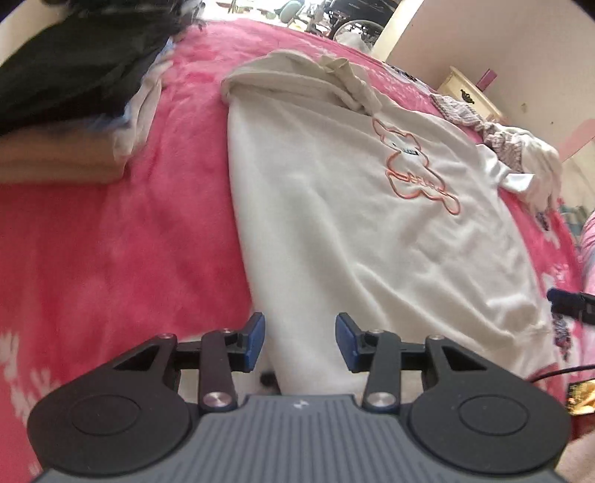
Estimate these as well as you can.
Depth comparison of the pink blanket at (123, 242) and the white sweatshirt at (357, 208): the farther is the white sweatshirt.
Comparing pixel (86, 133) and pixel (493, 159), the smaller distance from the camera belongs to pixel (86, 133).
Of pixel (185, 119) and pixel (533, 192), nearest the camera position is pixel (185, 119).
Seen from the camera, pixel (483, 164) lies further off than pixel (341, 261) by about 28.0 centimetres.
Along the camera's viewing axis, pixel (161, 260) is 17.9 centimetres out.
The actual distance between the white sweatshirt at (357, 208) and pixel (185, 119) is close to 20.7 centimetres.
